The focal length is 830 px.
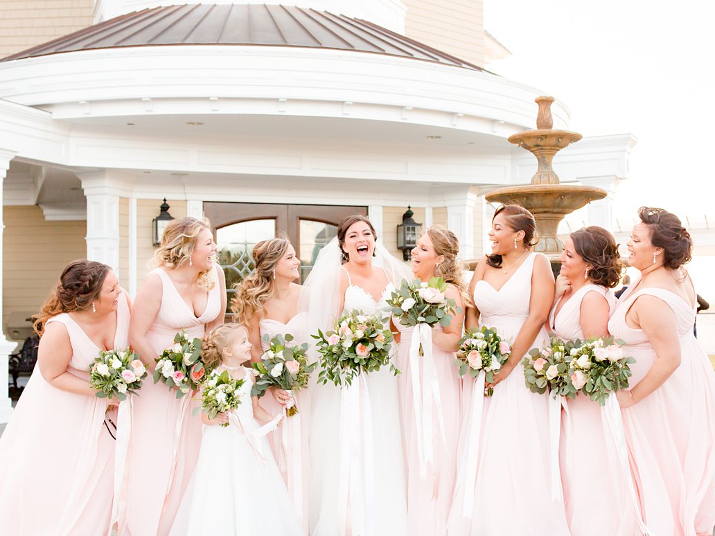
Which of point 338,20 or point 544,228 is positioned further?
point 338,20

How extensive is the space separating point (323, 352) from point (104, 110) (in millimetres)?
6657

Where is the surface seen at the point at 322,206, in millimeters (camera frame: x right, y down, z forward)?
(-542, -949, 12916)

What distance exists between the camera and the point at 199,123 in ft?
35.5

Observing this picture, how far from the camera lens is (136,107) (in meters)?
10.2

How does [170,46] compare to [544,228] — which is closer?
[544,228]

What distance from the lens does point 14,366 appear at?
13.0m

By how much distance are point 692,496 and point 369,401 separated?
1.89 metres

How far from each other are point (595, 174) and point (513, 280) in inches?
298

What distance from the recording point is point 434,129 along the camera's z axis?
11091 millimetres

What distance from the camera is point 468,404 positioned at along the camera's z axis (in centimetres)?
501

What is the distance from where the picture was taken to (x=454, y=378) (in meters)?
5.10

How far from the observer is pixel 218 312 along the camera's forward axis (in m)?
5.33

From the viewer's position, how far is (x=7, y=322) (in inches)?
607

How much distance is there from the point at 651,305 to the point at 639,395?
50 cm

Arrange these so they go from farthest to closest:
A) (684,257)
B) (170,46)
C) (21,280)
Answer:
(21,280) → (170,46) → (684,257)

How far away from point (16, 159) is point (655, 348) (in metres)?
8.72

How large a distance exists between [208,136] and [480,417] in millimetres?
7717

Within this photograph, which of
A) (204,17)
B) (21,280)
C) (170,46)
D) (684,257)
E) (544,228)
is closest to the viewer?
(684,257)

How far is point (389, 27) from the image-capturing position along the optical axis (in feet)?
48.3

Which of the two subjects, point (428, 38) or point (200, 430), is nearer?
point (200, 430)

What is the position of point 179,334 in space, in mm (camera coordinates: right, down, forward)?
(-1077, 401, 5039)

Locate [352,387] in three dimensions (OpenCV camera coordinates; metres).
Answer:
(-0.03, 0.71, 4.93)
